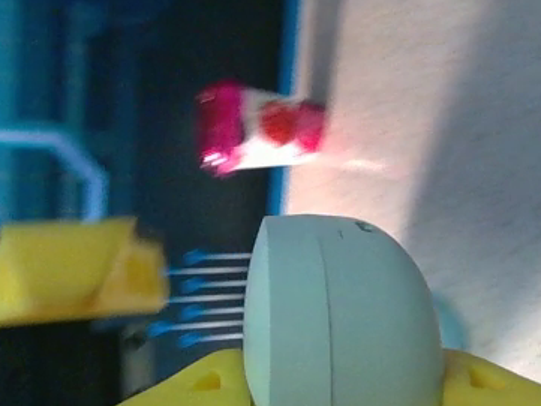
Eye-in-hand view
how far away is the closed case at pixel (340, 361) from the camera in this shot 7.5 cm
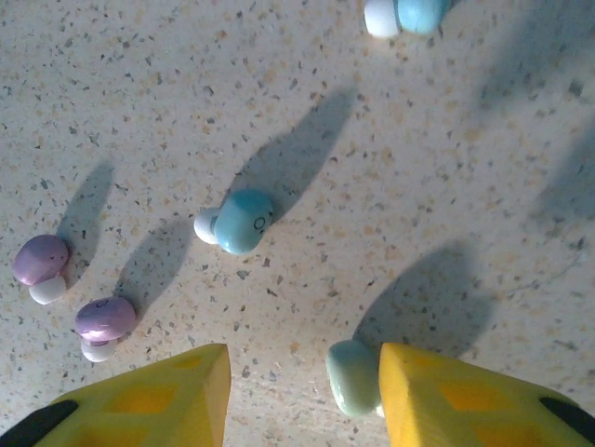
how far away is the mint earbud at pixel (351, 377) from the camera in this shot 10.7 cm
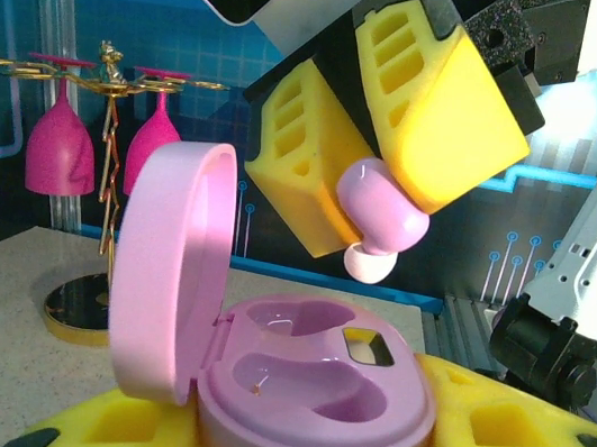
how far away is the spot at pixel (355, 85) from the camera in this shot 15.3 cm
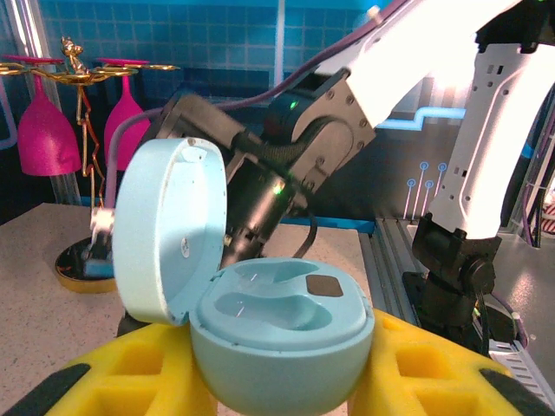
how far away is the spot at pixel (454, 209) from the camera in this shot 37.1 cm
